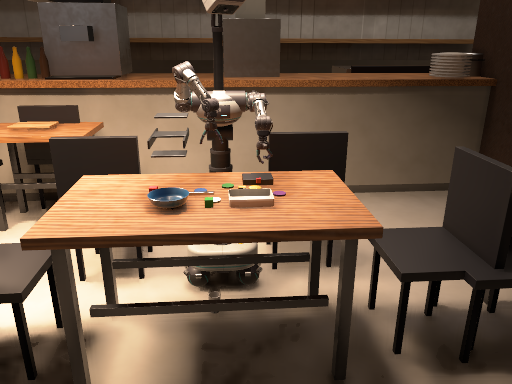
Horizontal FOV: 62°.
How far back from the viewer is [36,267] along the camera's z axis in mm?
1824

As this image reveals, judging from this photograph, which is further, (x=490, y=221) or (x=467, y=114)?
(x=467, y=114)

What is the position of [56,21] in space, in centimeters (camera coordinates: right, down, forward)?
(-165.3, -141.2, 354.1)

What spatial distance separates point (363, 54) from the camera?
17.326 ft

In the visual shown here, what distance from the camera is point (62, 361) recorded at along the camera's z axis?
192.6 cm

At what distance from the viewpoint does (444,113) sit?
12.816ft

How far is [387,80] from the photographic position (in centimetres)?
369.3

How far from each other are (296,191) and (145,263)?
0.826 meters

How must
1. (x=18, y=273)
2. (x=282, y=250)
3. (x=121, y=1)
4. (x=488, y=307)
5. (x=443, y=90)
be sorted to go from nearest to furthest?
(x=18, y=273) < (x=488, y=307) < (x=282, y=250) < (x=443, y=90) < (x=121, y=1)

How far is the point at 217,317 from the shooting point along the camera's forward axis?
2.237 metres

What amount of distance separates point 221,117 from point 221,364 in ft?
3.881

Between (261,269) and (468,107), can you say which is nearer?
(261,269)

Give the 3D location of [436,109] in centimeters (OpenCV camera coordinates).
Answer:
(164.2, -75.0, 388.8)

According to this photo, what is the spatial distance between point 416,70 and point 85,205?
3.862 metres

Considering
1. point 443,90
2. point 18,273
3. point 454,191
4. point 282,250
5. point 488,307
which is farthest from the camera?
point 443,90

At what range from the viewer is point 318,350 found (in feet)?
6.565

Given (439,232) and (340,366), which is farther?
(439,232)

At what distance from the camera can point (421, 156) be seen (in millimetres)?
4027

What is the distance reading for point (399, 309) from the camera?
190.9cm

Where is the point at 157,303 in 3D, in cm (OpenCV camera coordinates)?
(-40.2, 45.5, 174.5)

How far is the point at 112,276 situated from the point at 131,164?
60.0cm

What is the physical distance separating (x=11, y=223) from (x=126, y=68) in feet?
5.450

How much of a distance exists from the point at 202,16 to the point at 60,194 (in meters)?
3.380
